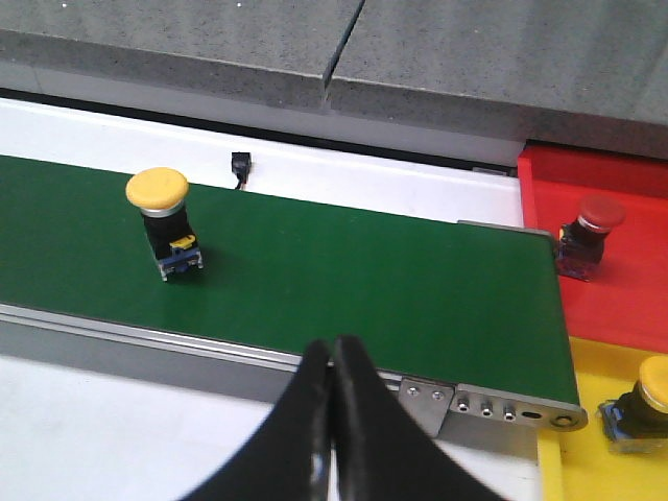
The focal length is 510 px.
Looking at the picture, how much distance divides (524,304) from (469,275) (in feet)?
0.14

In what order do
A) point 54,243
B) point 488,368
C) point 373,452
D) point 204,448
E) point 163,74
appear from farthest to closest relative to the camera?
point 163,74 > point 54,243 > point 204,448 > point 488,368 > point 373,452

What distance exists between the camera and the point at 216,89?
0.57 meters

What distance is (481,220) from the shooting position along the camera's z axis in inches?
20.86

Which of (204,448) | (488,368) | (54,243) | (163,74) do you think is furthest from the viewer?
(163,74)

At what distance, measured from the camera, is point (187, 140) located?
1.991 ft

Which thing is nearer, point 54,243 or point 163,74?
point 54,243

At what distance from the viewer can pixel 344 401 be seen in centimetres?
8.6

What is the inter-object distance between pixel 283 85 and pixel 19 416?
382 millimetres

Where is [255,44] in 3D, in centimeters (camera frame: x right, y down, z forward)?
(-8.4, -21.7, 57.7)

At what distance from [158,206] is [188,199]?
0.365 ft

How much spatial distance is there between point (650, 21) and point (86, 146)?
2.386 ft

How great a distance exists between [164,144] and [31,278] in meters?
0.27

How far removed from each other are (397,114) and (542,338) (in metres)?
0.29

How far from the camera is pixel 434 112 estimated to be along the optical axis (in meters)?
0.54

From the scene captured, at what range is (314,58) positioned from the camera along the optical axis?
1.834ft

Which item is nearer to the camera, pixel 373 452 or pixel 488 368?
pixel 373 452

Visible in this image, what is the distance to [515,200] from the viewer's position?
555 mm

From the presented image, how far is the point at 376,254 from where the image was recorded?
394 mm

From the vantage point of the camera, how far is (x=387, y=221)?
16.50 inches

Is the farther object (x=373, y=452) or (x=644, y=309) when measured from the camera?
(x=644, y=309)

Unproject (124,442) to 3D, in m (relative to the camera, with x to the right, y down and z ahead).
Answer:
(-0.142, 0.140, 0.357)

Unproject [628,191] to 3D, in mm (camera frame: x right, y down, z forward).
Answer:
(325, -51, 565)
